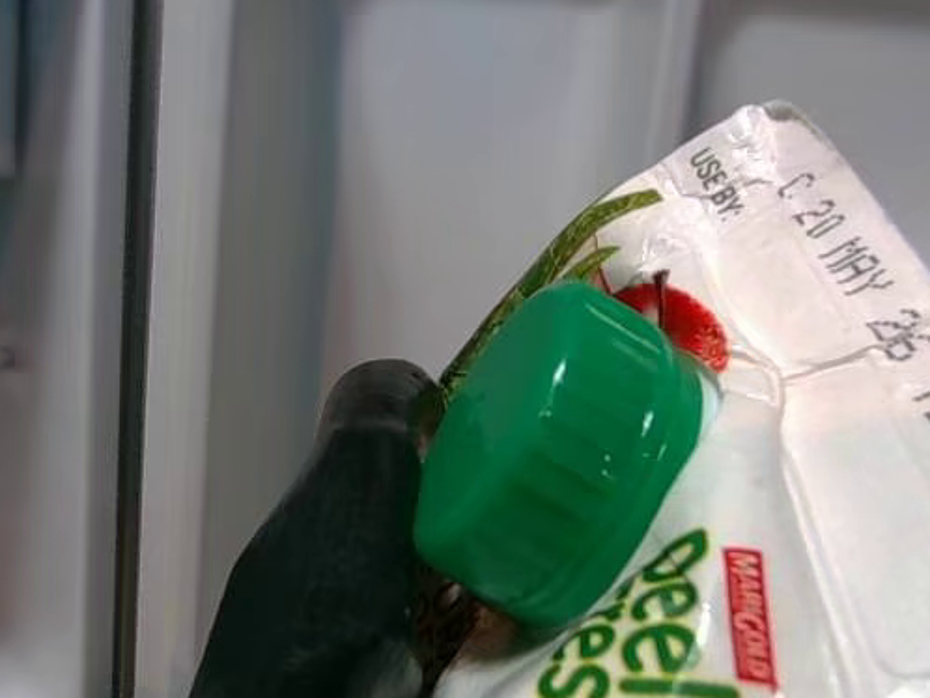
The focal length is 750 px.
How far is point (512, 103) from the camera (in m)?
0.27
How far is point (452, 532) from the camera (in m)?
0.06
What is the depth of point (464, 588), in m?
0.06
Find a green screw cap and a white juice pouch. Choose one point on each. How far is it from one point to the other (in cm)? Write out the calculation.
Green screw cap: pixel (568, 432), depth ≈ 5.9 cm
White juice pouch: pixel (813, 624), depth ≈ 5.8 cm
Offset in the image plane ≈ 2.4 cm
Depth offset = 5.9 - 5.8 = 0.1 cm
Straight-line distance = √(offset in the image plane² + depth offset²) = √(2.4² + 0.1²) = 2.4 cm
